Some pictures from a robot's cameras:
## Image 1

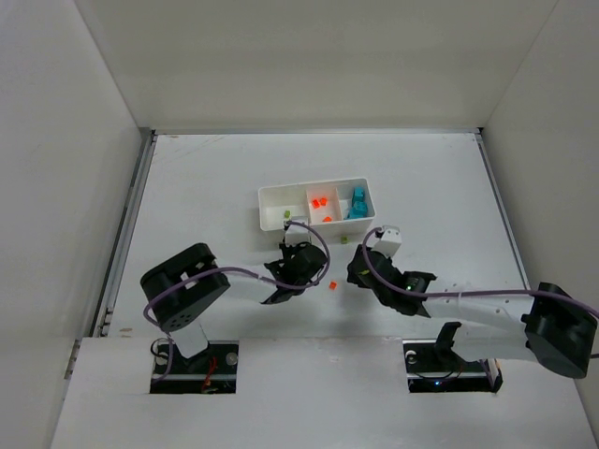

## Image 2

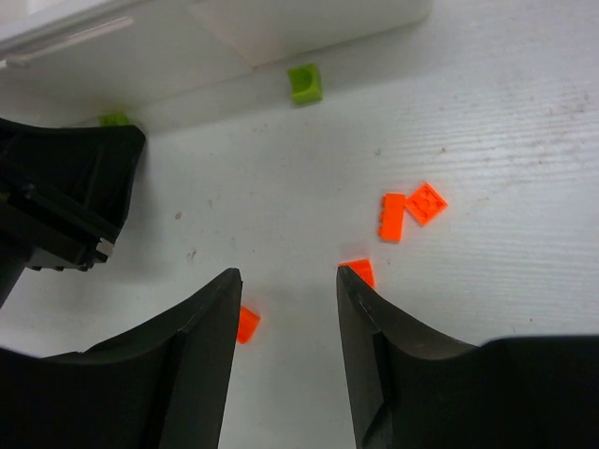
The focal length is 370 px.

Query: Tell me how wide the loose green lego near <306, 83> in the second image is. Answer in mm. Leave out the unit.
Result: 17
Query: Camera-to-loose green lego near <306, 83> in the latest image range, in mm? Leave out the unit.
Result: 201
